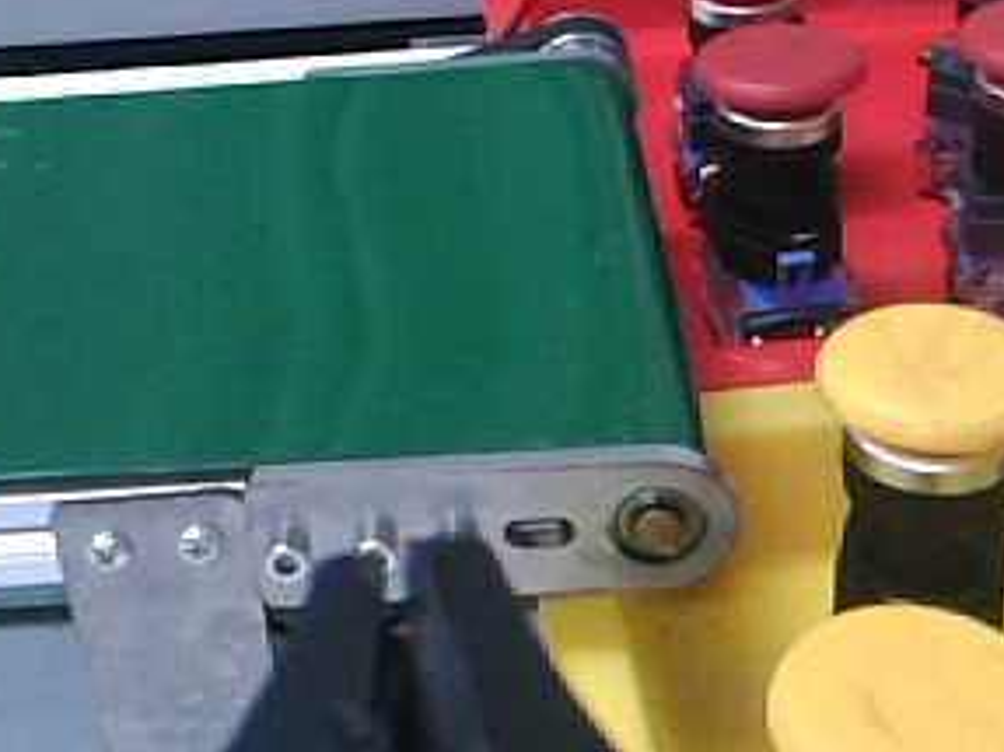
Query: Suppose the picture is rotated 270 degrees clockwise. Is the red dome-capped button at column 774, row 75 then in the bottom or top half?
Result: top
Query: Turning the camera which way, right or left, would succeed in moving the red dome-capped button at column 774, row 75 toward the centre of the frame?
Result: right
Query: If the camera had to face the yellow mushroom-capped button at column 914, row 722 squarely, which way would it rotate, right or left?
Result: right
